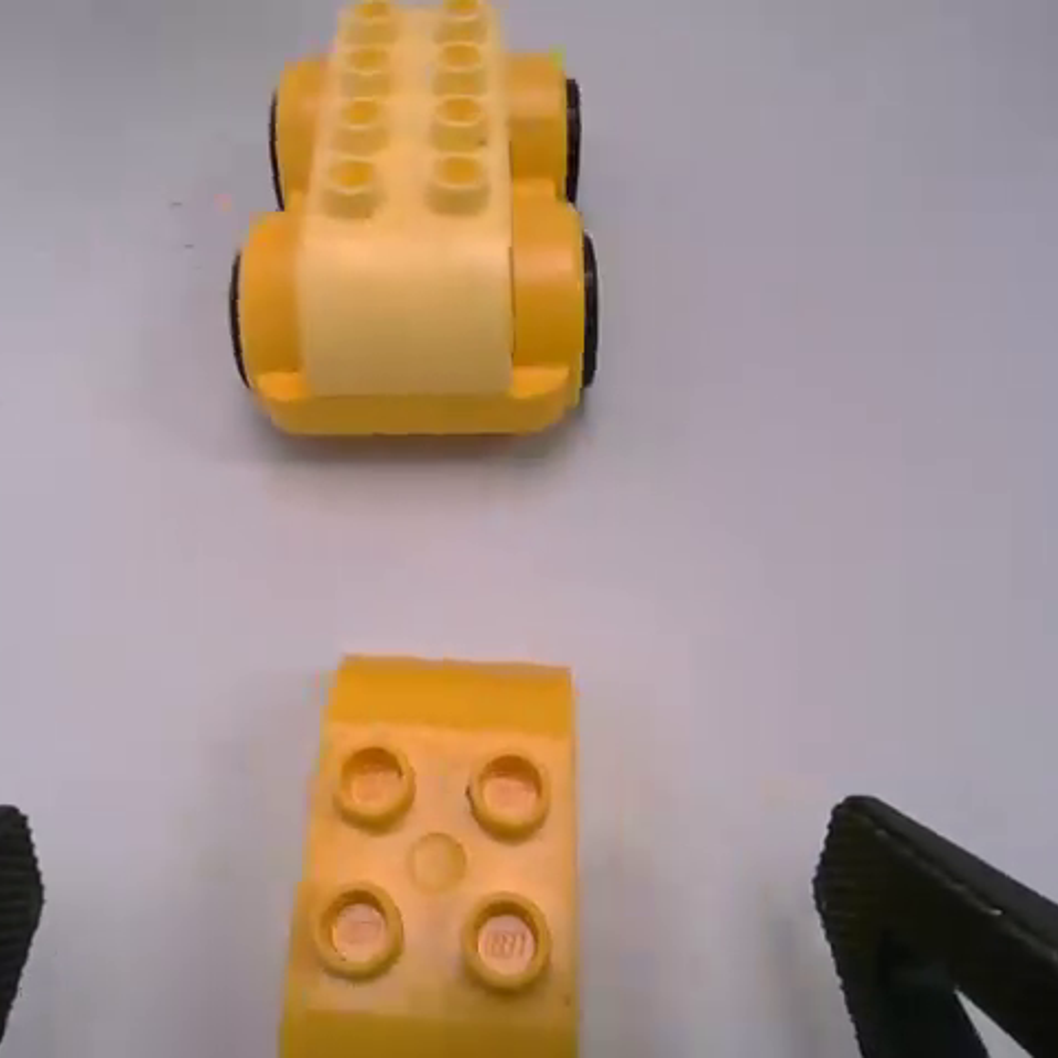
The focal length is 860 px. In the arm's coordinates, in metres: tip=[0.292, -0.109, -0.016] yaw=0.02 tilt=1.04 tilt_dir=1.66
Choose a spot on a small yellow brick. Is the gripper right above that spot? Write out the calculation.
Small yellow brick: at (435, 862)
Spot straight below the gripper: (435, 857)
Error right in the image ≈ 0.000 m
Error up in the image ≈ -0.001 m
Image right, in the arm's axes = (cos(yaw), sin(yaw)) = (cos(0.02), sin(0.02)) = (1.000, 0.020)
Image up, in the arm's axes = (-sin(yaw), cos(yaw)) = (-0.020, 1.000)
Move = error right × image right + error up × image up = 0.000 × (1.000, 0.020) + (-0.001) × (-0.020, 1.000) = (0.000, -0.001) m
Target = tip + move = (0.292, -0.109) + (0.000, -0.001) = (0.292, -0.110) m
Distance to move = √(0.000² + (-0.001)²) = 0.001 m
Lined up (within 0.02 m)? 0.001 < 0.02, so yes
